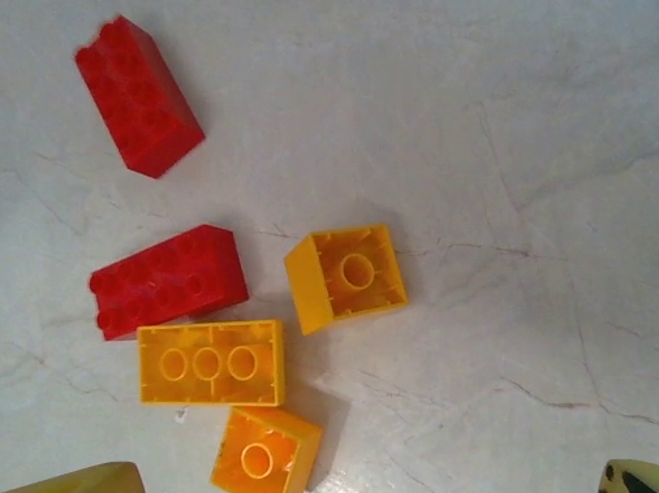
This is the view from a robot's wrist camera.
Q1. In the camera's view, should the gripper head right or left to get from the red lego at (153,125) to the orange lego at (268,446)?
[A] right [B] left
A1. A

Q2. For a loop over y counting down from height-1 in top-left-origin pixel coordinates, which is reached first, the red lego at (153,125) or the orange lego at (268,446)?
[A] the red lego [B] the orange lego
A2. B

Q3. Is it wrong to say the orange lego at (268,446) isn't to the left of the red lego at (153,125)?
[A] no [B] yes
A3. A

